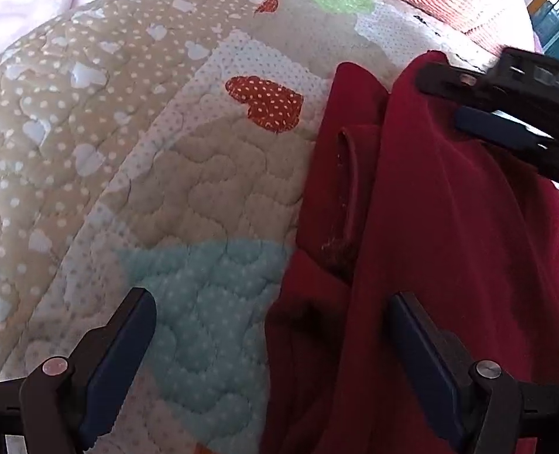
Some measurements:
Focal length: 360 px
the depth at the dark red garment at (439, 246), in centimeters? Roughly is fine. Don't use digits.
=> thirteen centimetres
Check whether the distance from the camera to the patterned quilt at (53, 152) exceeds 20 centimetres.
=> no
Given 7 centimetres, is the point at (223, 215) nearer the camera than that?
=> no
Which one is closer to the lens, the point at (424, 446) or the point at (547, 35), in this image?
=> the point at (424, 446)
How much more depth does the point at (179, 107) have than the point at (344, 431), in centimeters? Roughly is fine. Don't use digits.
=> seven centimetres
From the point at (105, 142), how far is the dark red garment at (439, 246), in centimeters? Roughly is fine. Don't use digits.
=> fourteen centimetres
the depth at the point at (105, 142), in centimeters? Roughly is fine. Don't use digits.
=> fourteen centimetres
